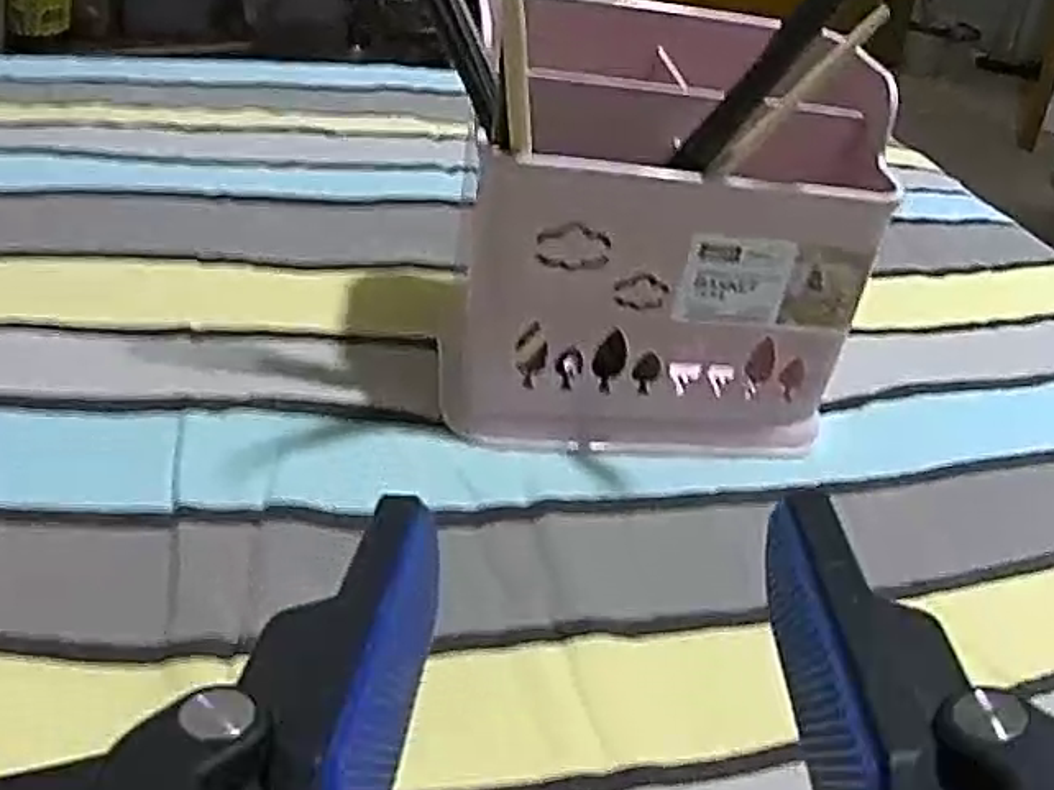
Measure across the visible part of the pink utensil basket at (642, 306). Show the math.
Real size ≈ 17.1 cm
Edge pixels: (635, 449), (718, 12)
Apparent size = √((718 - 635)² + (449 - 12)²) = 445 px
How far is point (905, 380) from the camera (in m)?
0.42
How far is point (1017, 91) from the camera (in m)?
3.72
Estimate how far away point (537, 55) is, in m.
0.38
